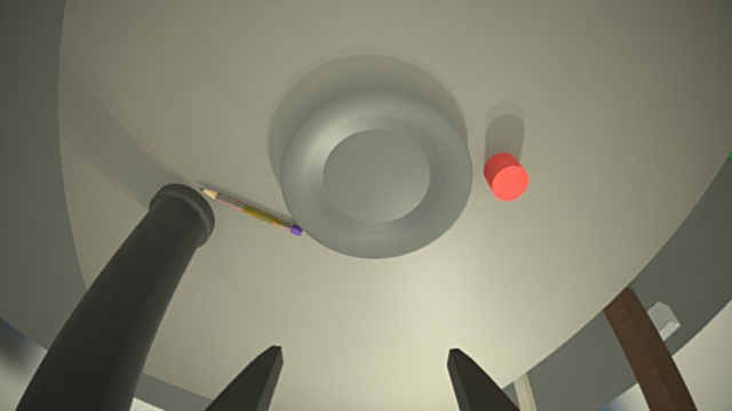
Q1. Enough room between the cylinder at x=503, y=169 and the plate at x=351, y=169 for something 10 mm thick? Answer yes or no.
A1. Yes.

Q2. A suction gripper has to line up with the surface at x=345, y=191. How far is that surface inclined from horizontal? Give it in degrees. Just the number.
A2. 0

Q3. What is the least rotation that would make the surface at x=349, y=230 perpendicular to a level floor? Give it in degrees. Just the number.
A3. 68

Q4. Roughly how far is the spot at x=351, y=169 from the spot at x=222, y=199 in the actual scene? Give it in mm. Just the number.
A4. 154

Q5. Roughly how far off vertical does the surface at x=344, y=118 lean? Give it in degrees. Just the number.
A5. 68

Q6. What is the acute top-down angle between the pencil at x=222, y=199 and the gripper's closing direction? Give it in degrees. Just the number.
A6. 27

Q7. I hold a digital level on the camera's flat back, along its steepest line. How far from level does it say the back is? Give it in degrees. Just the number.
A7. 34

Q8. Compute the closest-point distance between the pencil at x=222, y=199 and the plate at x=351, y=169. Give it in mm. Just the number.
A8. 15

